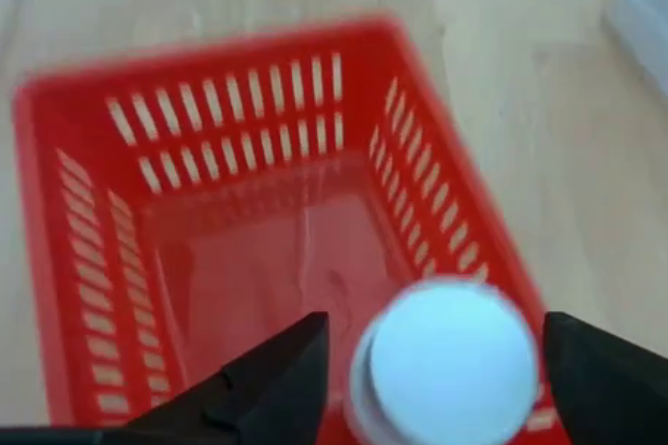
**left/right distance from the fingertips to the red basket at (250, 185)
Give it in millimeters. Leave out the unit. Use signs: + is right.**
-64

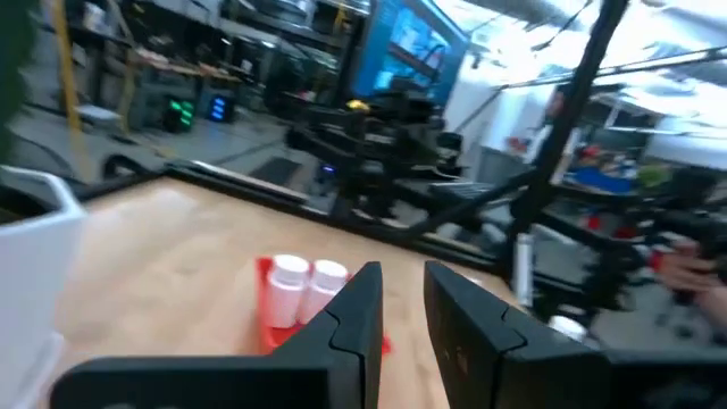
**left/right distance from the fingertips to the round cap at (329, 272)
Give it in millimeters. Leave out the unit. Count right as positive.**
-50

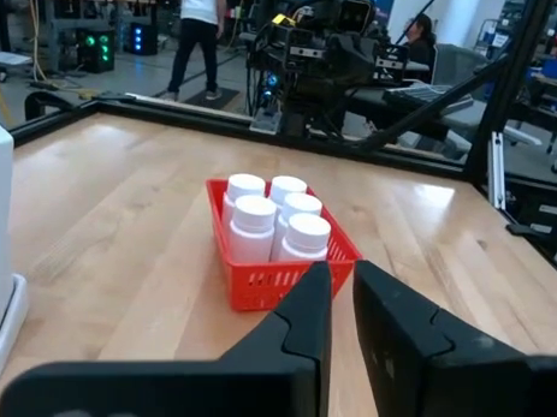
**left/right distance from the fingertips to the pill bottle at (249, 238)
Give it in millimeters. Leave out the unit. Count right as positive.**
-55

